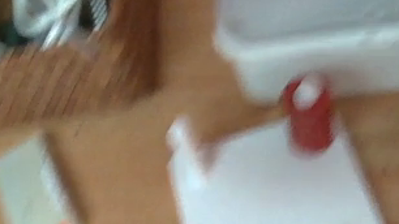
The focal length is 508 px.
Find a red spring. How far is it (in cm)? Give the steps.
Pixel: (309, 112)
Edges: (288, 118), (333, 112)
Size in the image = √((333 - 288)² + (118 - 112)²) = 45 px
True size ≈ 2.7 cm
Distance from the camera = focal length · true size / size in the image = 508 · 2.7 / 45 = 30.5 cm
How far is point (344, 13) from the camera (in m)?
0.297
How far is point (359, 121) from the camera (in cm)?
35.6
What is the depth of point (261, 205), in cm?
33.4
